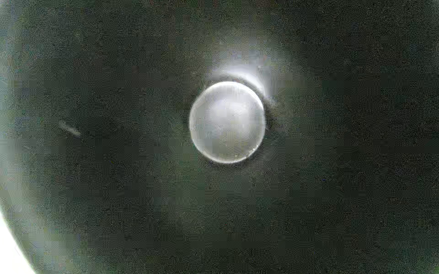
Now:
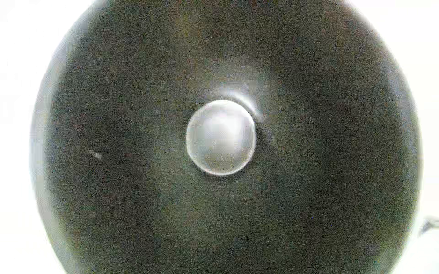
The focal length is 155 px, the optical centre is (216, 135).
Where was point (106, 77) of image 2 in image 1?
moved
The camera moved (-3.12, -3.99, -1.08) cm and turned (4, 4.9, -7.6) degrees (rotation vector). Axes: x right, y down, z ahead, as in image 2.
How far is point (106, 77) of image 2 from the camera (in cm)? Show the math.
Same point in image 1: it moved, so can't triangulate
Depth by eye ≈ 6.5 cm
